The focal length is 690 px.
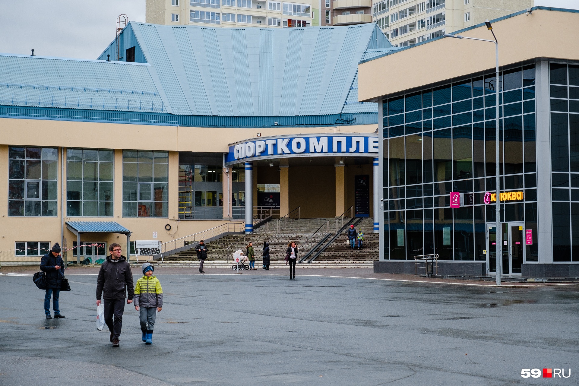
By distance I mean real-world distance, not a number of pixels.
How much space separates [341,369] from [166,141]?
156 feet

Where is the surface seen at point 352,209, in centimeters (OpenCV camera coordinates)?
(539, 144, 5941)

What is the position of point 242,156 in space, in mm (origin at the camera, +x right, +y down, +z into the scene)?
(-3630, -2855, 53688)

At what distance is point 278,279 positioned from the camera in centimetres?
3120

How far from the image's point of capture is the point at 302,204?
61.7m

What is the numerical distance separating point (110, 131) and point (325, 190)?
63.8 ft

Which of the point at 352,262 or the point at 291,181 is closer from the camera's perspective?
the point at 352,262

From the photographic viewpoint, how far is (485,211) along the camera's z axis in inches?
1228

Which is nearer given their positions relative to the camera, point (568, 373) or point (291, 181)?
point (568, 373)

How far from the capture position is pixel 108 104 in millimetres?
54906

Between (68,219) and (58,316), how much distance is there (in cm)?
3832

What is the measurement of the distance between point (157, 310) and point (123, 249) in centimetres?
4277

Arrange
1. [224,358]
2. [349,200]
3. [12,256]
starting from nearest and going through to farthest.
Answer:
1. [224,358]
2. [12,256]
3. [349,200]

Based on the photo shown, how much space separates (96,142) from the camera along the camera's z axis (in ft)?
173

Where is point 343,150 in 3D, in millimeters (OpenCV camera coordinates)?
(3872, -3026, 49562)

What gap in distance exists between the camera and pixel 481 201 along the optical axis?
104 ft

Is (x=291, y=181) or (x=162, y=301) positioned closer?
(x=162, y=301)

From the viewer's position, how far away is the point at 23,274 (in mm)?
37562

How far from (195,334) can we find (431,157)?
24150 mm

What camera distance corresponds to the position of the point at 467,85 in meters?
32.8

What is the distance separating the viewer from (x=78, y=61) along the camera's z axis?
2281 inches

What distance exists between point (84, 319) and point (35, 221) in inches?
1508

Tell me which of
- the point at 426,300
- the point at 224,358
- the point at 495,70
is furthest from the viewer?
the point at 495,70
